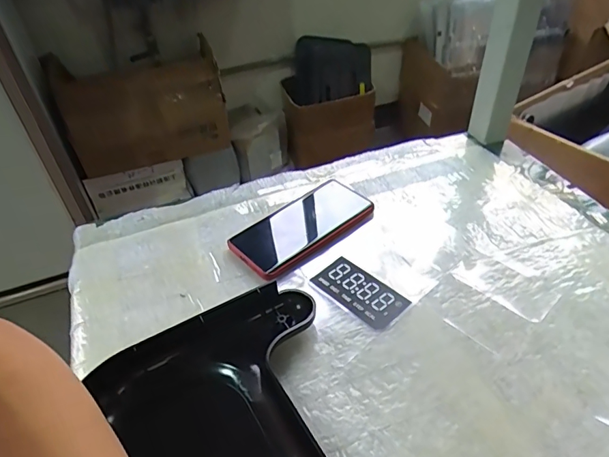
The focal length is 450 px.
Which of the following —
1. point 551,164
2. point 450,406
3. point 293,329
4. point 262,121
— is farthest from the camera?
point 262,121

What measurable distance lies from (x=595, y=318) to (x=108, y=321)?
45.7 cm

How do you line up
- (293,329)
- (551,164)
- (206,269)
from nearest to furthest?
(293,329) → (206,269) → (551,164)

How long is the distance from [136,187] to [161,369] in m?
1.378

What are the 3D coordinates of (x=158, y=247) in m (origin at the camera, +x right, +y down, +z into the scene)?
(-0.166, 0.021, 0.511)

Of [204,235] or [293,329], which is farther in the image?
[204,235]

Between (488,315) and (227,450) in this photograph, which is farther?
(488,315)

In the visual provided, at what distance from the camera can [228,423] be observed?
369mm

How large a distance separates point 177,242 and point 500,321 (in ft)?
1.145

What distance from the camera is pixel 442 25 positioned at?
1.993m

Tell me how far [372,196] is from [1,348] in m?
0.414

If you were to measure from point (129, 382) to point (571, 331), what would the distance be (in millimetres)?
379

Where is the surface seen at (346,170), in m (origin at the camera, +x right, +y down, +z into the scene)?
(0.058, -0.080, 0.625)

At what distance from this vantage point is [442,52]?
6.694 feet

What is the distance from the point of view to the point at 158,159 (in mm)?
1625

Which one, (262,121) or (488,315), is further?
(262,121)

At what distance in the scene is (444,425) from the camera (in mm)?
342

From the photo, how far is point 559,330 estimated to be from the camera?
401 millimetres

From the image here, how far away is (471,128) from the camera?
677 mm

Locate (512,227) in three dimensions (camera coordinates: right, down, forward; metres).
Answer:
(0.237, -0.001, 0.511)

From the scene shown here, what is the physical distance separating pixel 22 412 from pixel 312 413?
0.663ft

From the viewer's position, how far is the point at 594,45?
1.872 m

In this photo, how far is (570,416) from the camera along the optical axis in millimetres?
343
